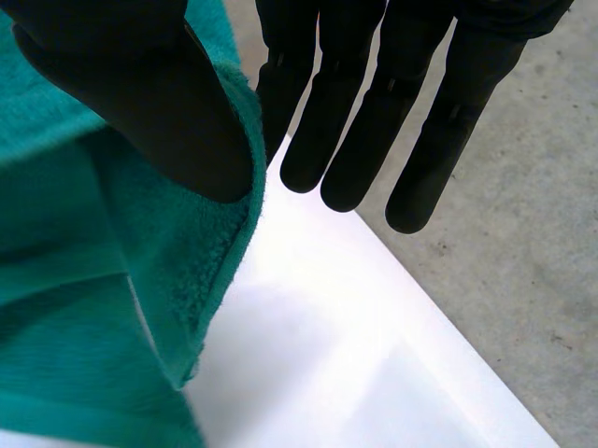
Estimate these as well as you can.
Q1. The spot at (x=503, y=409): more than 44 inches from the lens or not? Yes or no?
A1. No

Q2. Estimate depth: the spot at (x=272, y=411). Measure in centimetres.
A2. 28.6 centimetres

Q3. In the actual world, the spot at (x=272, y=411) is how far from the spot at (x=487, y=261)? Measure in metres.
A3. 0.441 metres

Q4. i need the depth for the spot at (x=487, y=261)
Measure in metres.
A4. 0.577 metres

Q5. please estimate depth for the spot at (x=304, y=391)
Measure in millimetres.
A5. 318 millimetres

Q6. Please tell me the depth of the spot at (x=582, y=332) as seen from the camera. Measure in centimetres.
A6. 51.4 centimetres

